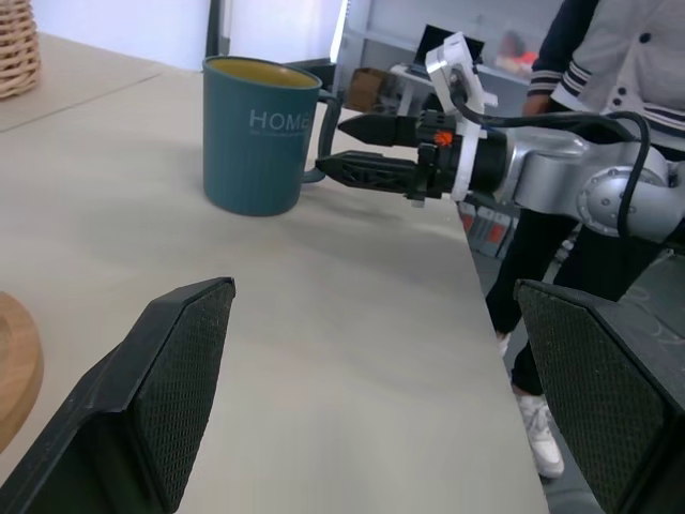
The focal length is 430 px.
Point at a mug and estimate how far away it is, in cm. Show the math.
Location: (255, 134)
Edge pixels: (204, 128), (307, 148)
Apparent size = sqrt((307 - 204)^2 + (148 - 128)^2) = 105 px
Real size: about 7.1 cm
Distance from the camera = focal length * real size / apparent size = 430 * 7.1 / 105 = 29.1 cm
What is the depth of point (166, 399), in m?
0.066
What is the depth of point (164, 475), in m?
0.065
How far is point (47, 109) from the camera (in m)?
0.396
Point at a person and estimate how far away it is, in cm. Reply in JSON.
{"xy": [609, 53], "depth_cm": 76.4}
